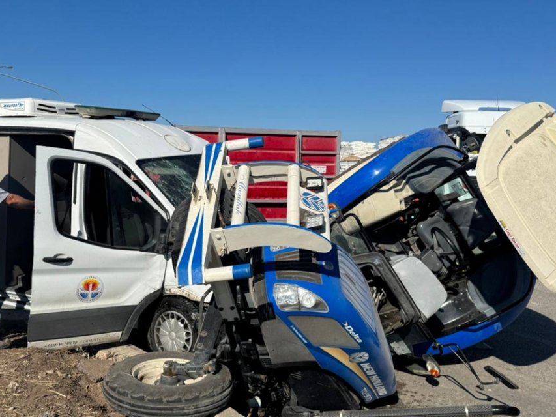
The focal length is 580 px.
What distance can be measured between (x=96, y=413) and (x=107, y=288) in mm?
1403

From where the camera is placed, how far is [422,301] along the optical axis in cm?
487

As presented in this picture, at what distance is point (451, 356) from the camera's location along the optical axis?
594cm

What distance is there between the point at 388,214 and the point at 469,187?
778 millimetres

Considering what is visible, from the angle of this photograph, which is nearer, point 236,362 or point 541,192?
point 236,362

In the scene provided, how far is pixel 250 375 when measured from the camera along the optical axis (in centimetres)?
342

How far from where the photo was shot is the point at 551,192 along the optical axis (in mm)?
4692

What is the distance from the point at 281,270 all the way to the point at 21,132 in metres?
3.58

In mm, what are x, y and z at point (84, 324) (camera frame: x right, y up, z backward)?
(-1621, -976, -4724)

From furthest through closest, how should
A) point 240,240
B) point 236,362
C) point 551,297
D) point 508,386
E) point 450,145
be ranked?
1. point 551,297
2. point 450,145
3. point 508,386
4. point 236,362
5. point 240,240

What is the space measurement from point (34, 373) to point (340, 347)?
2.42 meters

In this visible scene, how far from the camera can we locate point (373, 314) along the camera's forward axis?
353 cm

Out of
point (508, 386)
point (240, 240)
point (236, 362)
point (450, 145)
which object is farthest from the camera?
point (450, 145)

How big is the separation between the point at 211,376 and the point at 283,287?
2.27ft

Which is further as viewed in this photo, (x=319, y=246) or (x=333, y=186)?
(x=333, y=186)

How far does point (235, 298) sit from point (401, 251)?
128 inches

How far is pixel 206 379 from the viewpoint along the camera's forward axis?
3264 mm

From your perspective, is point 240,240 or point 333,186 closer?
point 240,240

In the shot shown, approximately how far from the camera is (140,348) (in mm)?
5211

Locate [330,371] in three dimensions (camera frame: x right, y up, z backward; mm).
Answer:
(290, -920, -3298)

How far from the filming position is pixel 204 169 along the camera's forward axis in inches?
145

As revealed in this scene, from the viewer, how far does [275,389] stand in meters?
3.49

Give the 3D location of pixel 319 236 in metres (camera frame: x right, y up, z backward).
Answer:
(0.21, -0.14, -2.94)
